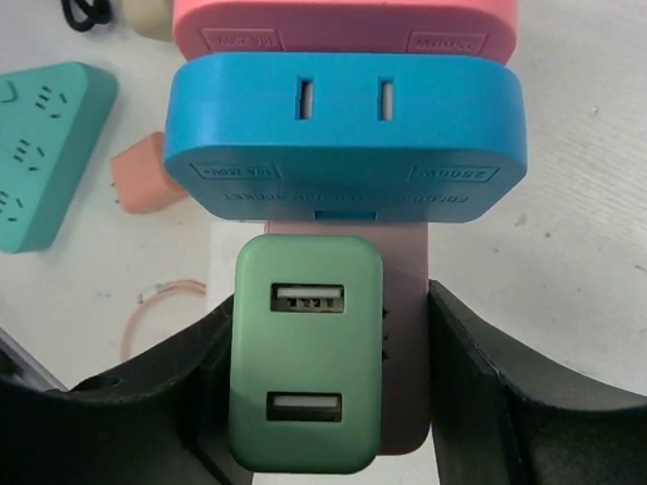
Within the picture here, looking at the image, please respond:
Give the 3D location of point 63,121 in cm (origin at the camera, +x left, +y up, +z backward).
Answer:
(18.0, 8.4, -34.8)

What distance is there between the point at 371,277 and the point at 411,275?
0.117ft

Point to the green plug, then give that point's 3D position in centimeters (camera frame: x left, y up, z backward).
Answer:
(303, 370), at (0.4, -2.3, -9.0)

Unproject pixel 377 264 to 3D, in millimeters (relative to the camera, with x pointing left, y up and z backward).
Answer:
(-10, -4, -93)

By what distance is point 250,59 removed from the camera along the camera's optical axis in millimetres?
80

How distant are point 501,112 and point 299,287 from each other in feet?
0.154

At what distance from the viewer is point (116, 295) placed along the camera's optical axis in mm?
369

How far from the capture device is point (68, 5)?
0.377 m

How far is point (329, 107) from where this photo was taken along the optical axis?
0.078 metres

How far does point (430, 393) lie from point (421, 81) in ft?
0.253

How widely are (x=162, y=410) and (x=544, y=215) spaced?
0.230 m

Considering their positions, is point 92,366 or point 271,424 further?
point 92,366

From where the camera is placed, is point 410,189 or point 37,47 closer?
point 410,189

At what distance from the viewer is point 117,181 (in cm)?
33.2

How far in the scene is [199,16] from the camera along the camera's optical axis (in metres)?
0.083

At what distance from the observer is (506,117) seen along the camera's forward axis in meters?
0.078

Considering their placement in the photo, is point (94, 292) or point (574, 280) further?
point (94, 292)

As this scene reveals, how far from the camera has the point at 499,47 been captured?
3.39 inches
